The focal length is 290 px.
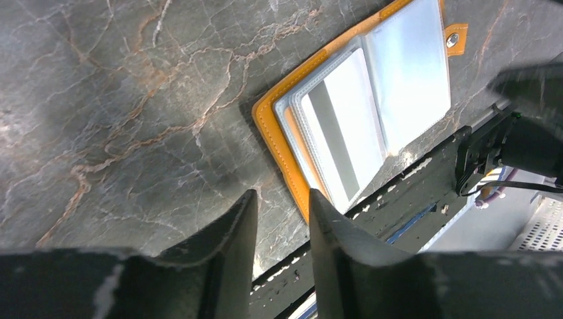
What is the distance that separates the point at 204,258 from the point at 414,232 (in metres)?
0.282

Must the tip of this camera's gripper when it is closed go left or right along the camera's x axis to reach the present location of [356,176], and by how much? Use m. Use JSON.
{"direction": "right", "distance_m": 0.049}

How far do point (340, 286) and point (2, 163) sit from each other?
0.381 ft

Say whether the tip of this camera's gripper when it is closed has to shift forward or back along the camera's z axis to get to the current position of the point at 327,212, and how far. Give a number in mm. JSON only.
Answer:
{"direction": "back", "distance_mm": 39}

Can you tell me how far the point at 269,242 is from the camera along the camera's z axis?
183 millimetres

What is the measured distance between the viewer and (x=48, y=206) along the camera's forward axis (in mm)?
108

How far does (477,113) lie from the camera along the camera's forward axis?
1.015 ft

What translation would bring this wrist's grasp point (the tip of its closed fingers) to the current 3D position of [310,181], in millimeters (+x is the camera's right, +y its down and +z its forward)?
(16, -6, 19)

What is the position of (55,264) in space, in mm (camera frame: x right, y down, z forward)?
(-26, 12, 33)

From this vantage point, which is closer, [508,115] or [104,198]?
[104,198]

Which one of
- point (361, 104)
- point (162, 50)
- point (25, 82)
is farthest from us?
point (361, 104)

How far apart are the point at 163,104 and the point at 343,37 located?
10.4cm

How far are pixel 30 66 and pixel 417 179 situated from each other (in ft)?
0.918

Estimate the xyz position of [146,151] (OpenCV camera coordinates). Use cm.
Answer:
(-5.9, -0.4, 12.2)

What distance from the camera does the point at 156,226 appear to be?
135 millimetres

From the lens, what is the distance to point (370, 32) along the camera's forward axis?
6.35 inches

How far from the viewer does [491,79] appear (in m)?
0.303

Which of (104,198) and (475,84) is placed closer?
(104,198)

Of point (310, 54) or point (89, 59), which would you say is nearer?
point (89, 59)

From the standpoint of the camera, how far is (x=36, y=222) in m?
0.107

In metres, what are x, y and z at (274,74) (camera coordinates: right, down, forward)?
(-0.006, -0.044, 0.147)

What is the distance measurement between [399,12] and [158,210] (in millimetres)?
173

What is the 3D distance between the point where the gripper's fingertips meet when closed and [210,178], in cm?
3.7

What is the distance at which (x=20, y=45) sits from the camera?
90 mm

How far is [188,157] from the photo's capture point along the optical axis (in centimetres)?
13.4

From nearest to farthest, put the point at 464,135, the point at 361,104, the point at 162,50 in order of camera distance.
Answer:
the point at 162,50 < the point at 361,104 < the point at 464,135
